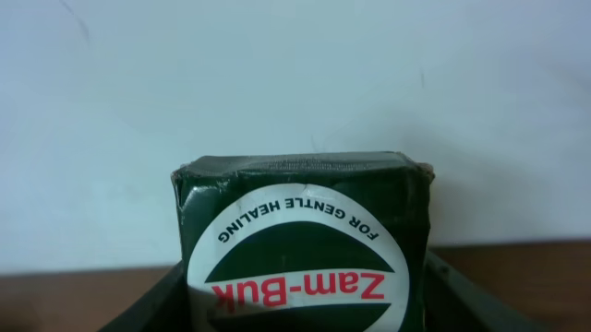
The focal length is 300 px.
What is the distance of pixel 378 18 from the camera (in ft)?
0.566

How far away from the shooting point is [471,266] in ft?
0.956

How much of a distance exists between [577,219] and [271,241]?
1.028 ft

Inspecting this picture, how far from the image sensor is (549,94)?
0.186m

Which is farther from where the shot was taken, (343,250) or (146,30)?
(146,30)

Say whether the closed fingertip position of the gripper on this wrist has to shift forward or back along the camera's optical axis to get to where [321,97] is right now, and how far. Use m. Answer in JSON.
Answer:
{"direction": "forward", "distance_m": 0.112}

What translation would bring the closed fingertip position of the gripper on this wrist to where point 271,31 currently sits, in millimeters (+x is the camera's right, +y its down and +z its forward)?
(-13, -117, 90)

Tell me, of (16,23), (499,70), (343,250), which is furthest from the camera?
(16,23)

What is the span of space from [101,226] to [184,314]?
359 mm

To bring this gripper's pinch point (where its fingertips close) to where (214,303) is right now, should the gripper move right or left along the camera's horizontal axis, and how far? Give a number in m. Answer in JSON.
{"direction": "left", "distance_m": 0.019}

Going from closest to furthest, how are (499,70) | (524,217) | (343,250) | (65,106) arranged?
(343,250)
(499,70)
(65,106)
(524,217)

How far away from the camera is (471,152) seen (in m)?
0.222

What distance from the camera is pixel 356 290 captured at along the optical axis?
73 millimetres

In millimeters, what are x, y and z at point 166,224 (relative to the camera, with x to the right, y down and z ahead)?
(-142, 68, 337)

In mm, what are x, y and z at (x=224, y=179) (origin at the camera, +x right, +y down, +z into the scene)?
(-16, 3, 71)

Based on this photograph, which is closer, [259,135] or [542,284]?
[259,135]

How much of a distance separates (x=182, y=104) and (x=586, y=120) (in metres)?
0.278

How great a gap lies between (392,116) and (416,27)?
59 mm

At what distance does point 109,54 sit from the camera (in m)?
0.204

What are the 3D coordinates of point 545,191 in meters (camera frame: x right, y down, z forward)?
(0.204, 0.021, 0.240)

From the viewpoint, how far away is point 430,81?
19.0 centimetres

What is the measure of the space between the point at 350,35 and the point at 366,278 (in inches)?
5.98

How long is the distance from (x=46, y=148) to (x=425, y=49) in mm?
330

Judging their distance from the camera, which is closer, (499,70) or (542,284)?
(499,70)

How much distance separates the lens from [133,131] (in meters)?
0.248

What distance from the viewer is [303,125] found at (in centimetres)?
22.5

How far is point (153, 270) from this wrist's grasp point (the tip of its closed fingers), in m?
0.391
